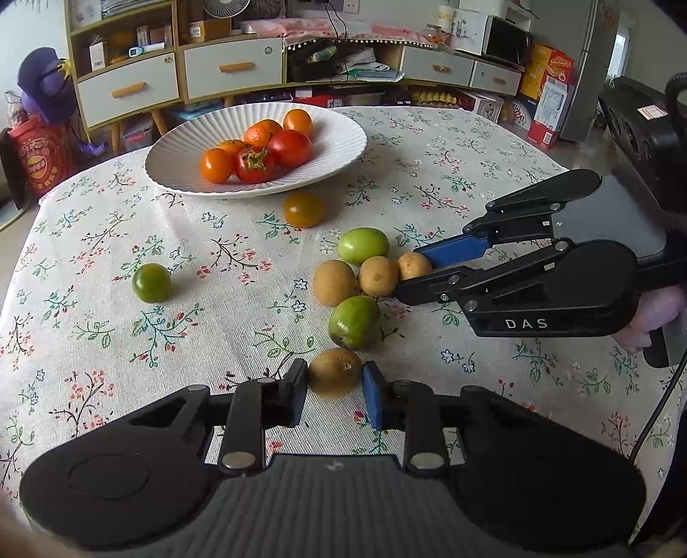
How far back is the spot at (223, 260) relative to the spot at (393, 440), as seen by the camera?
7.0 cm.
how far is it the spot at (393, 440) to the spot at (223, 260)
15.5 cm.
So how far away from us is the spot at (452, 39) in this picture?
117.4 cm.
Camera distance of the spot at (118, 93)?
69.3 cm.
Pick the nearer of the spot at (548, 89) and the spot at (271, 74).
The spot at (271, 74).
